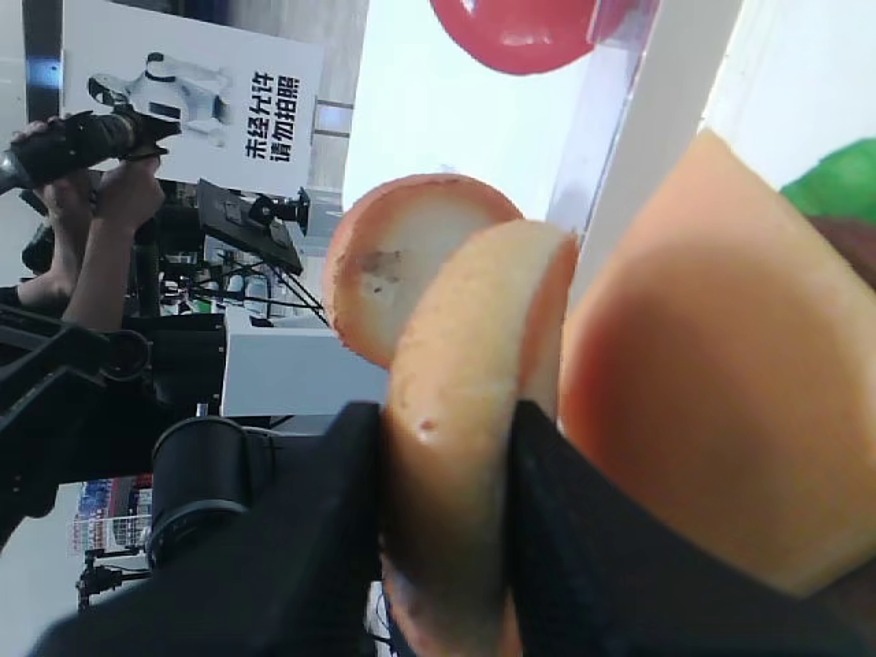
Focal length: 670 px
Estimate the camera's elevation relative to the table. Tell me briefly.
The lens's height over the table is 16.3 cm.

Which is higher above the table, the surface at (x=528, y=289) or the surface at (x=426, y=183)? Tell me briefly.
The one that's higher is the surface at (x=528, y=289).

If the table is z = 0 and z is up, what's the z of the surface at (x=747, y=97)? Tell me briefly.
Measured up from the table, the surface at (x=747, y=97) is at 0.0 cm.

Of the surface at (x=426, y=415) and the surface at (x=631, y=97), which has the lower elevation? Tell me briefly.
Of the surface at (x=426, y=415) and the surface at (x=631, y=97), the surface at (x=631, y=97) is lower.

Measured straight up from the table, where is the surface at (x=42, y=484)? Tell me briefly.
Relative to the table, the height of the surface at (x=42, y=484) is 22.9 cm.

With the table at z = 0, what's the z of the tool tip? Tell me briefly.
The tool tip's height over the table is 11.9 cm.

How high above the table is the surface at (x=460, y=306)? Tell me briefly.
The surface at (x=460, y=306) is 12.0 cm above the table.

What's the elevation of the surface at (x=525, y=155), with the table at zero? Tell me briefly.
The surface at (x=525, y=155) is 0.0 cm above the table.

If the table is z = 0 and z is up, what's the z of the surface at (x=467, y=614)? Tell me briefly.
The surface at (x=467, y=614) is 12.0 cm above the table.

